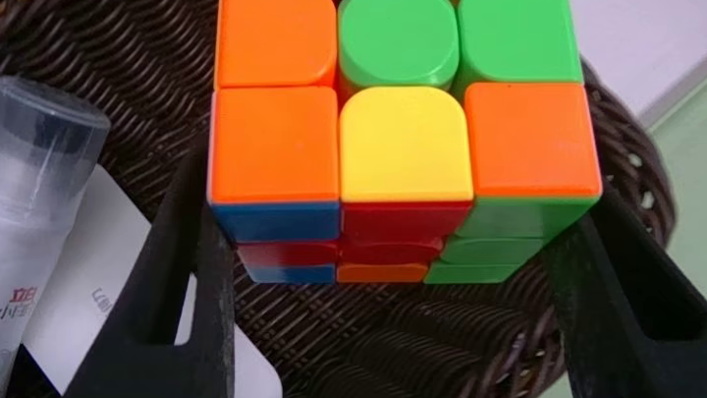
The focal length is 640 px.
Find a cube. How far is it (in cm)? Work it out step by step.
Position in the image: (399, 80)
Edges: (339, 37), (458, 34)
Span in pixels = sqrt((458 - 339)**2 + (37 - 34)**2) = 119 px
Actual span ~ 1.9 cm
Depth = focal length * actual span / span in pixels = 640 * 1.9 / 119 = 10.2 cm
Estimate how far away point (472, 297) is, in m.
0.23
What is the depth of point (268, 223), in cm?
10.1
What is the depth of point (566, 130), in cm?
9.6
